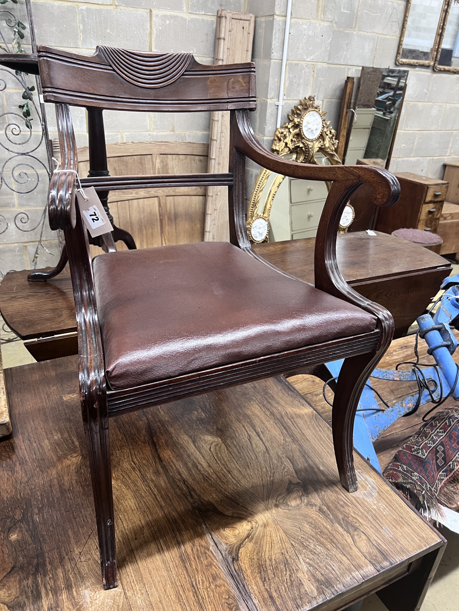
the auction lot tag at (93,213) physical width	3.9cm.
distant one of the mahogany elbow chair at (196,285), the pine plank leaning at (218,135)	The pine plank leaning.
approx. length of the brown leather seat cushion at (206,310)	43.6cm.
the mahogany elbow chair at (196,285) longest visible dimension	81.5cm.
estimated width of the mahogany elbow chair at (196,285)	55.5cm.
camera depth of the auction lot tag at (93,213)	98.9cm.
